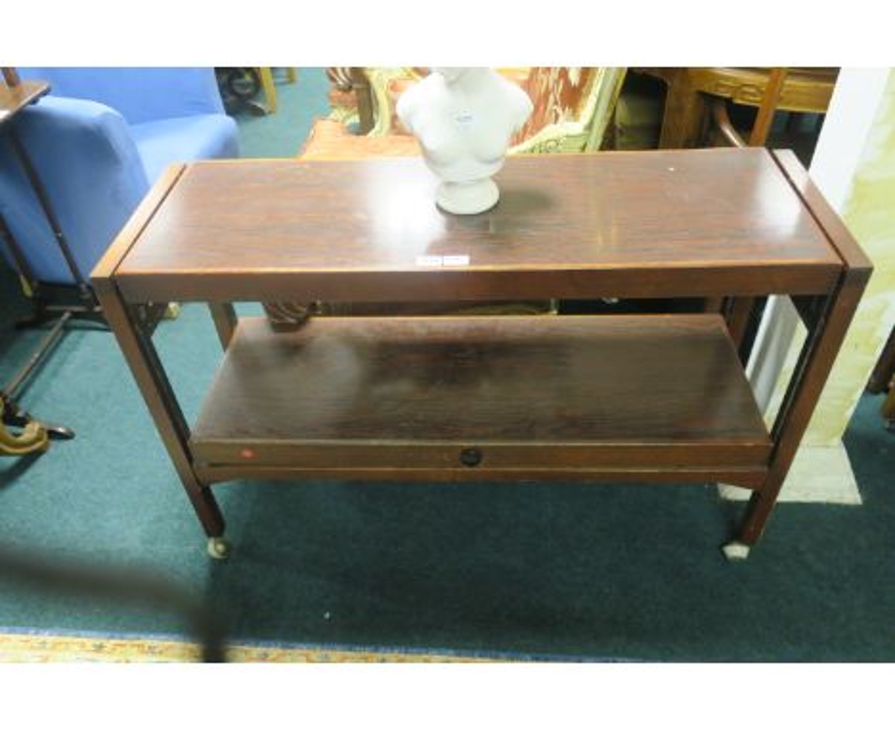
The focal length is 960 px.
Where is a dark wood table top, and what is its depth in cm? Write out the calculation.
Location: (494, 247)
Edges: (127, 247), (821, 230)
Apparent size = sqrt((821 - 127)^2 + (247 - 230)^2) = 694 px
Actual size: about 111.4 cm
Distance from the camera = focal length * actual size / apparent size = 960 * 111.4 / 694 = 154.1 cm
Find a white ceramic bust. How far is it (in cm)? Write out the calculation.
Location: (463, 130)
Edges: (461, 69), (467, 213)
Apparent size = sqrt((467 - 461)^2 + (213 - 69)^2) = 144 px
Actual size: about 22.1 cm
Distance from the camera = focal length * actual size / apparent size = 960 * 22.1 / 144 = 147.3 cm
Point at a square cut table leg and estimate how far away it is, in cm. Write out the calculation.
Location: (804, 398)
Edges: (744, 543), (853, 272)
Apparent size = sqrt((853 - 744)^2 + (543 - 272)^2) = 292 px
Actual size: about 47.7 cm
Distance from the camera = focal length * actual size / apparent size = 960 * 47.7 / 292 = 156.8 cm
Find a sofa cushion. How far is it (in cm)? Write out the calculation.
Location: (184, 140)
Edges: (138, 148), (236, 132)
Apparent size = sqrt((236 - 138)^2 + (148 - 132)^2) = 99 px
Actual size: about 28.5 cm
Distance from the camera = focal length * actual size / apparent size = 960 * 28.5 / 99 = 276.4 cm
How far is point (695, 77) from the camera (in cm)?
231.9
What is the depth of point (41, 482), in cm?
210.4
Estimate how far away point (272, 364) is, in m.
1.89
